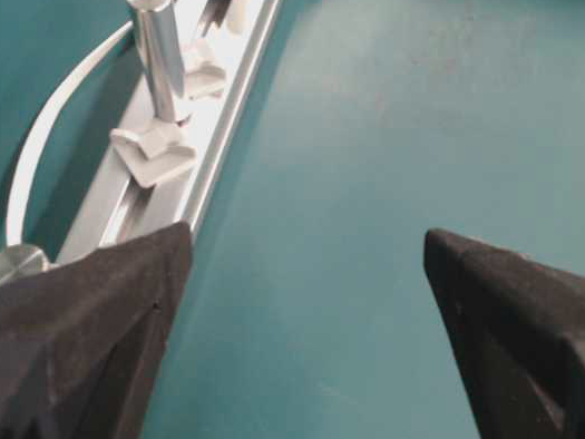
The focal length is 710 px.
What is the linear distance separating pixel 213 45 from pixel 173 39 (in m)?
0.049

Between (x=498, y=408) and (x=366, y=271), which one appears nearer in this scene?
(x=498, y=408)

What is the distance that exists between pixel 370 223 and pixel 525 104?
3.08 inches

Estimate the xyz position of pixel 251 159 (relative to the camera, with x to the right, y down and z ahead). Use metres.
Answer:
(-0.014, -0.021, 0.246)

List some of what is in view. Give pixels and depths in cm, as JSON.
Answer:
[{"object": "metal peg", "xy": [155, 46], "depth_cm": 18.1}]

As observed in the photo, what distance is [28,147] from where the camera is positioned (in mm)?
238

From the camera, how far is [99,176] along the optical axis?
8.11 inches

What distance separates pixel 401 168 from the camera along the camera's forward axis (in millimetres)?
246

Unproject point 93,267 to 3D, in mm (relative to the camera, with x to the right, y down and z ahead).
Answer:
(-31, 8, 110)

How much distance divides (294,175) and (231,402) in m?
0.080

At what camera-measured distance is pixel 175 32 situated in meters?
0.182

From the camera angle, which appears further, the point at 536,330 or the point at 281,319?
the point at 281,319

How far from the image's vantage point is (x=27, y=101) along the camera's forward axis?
0.251 meters

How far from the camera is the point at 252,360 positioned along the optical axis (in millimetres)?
214

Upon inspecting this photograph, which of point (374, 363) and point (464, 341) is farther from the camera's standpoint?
point (374, 363)

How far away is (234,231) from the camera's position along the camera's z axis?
0.233 m

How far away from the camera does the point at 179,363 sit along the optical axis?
8.35 inches
